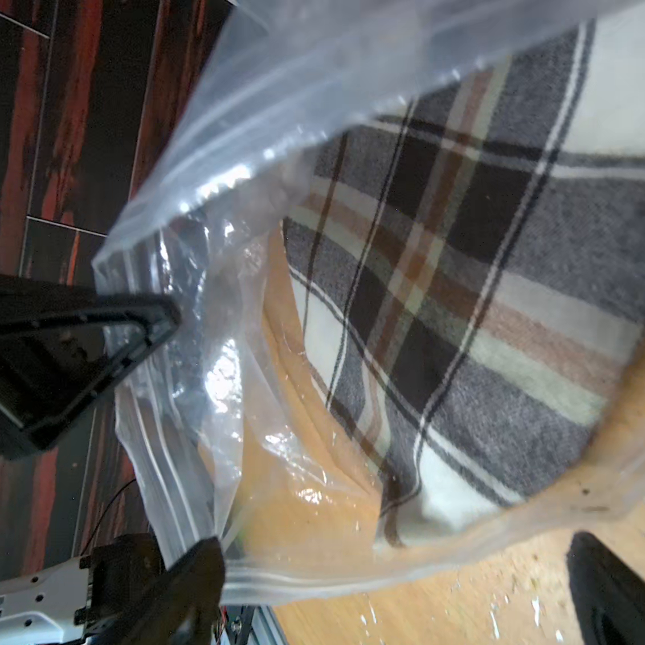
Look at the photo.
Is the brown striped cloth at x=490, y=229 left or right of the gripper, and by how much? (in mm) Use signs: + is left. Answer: -52
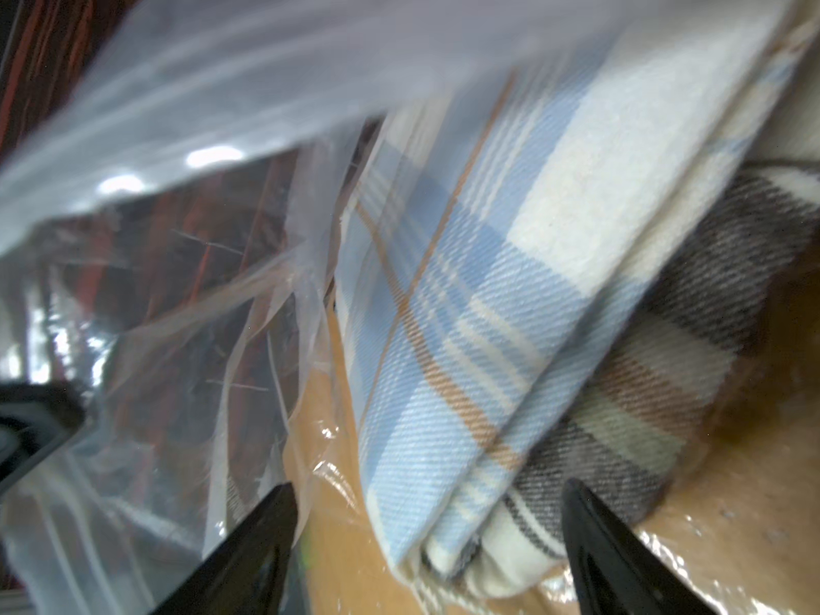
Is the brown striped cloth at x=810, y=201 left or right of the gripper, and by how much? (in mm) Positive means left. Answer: -103
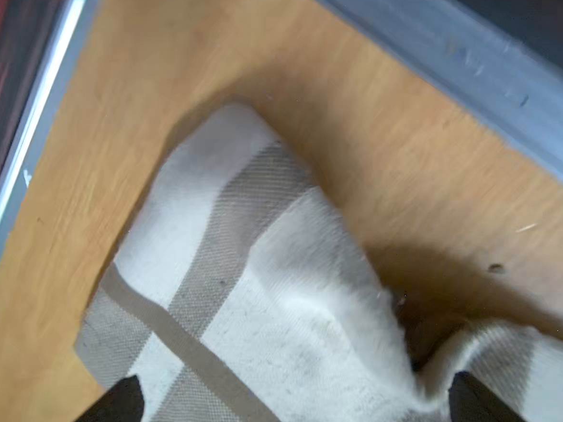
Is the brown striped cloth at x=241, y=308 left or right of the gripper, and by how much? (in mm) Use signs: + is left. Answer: 27
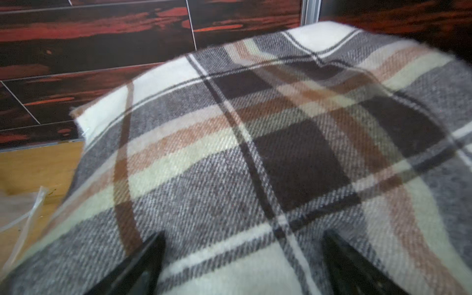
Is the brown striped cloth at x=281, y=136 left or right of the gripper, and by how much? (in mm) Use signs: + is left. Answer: -30
